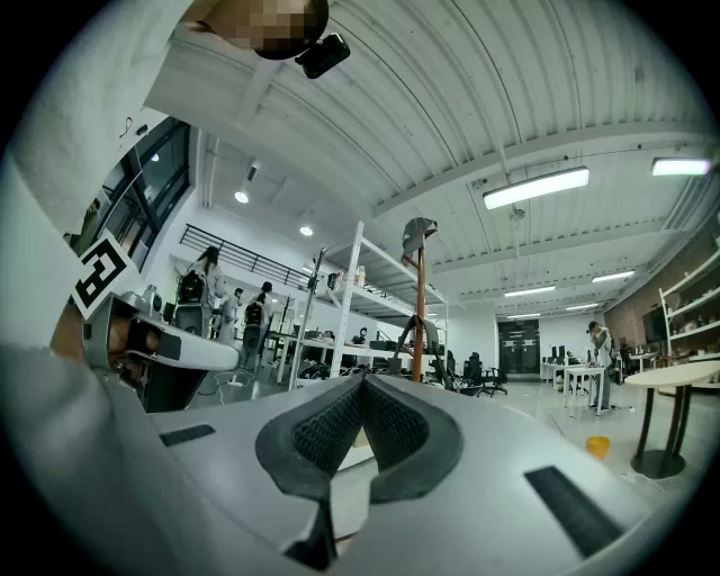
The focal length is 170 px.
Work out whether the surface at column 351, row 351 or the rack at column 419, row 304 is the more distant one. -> surface at column 351, row 351
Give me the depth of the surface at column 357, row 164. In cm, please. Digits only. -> 166.7
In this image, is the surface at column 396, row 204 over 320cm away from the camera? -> No.
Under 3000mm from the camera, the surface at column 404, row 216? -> Yes.
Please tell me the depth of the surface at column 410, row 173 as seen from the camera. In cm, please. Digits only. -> 167.8
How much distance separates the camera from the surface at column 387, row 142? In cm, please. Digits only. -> 137.4
